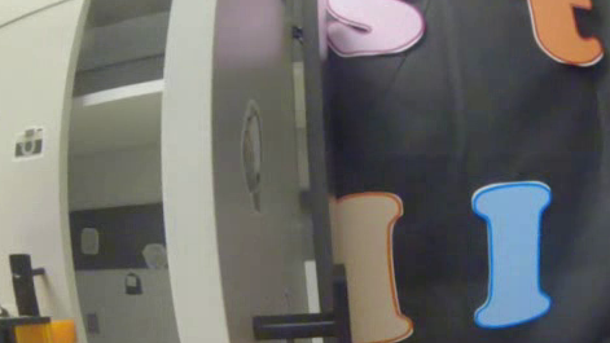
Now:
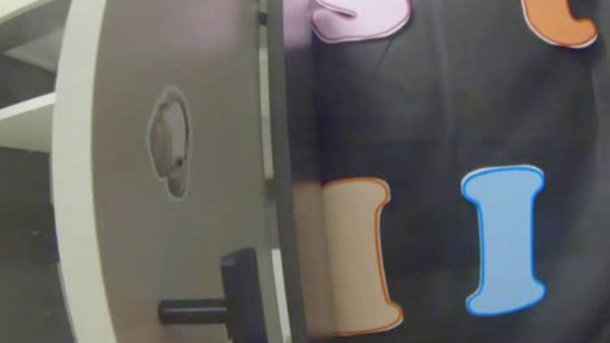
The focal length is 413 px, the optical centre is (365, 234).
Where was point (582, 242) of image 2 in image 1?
[586, 256]
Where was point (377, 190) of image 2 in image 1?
[390, 205]
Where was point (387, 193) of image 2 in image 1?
[400, 208]
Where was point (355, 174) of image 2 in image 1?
[369, 188]
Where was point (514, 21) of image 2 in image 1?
[524, 38]
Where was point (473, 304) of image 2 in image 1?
[481, 317]
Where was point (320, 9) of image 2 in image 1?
[335, 23]
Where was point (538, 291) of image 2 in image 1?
[543, 304]
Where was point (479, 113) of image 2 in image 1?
[490, 129]
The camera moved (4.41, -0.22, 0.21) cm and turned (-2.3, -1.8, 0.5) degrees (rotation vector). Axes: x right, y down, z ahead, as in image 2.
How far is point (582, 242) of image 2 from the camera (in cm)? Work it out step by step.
In image 1: (586, 256)
Lens distortion: too large to triangulate
Estimated depth ~ 74.0 cm
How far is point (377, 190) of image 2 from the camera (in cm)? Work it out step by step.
In image 1: (390, 205)
Lens distortion: small
Without the rotation = (390, 205) rotated by (2.3, 1.8, -0.5) degrees = (403, 188)
Disparity in x = 403 - 377 = 26 px
Pixels from centre = 403 - 365 = 38 px
Depth = (focal length * move right - pixels from centre * move ahead) / disparity = (413 * 4.41 - 38 * 0.21) / 26 = (1821.33 - 7.98) / 26 = 1813.35 / 26 = 69.7 cm
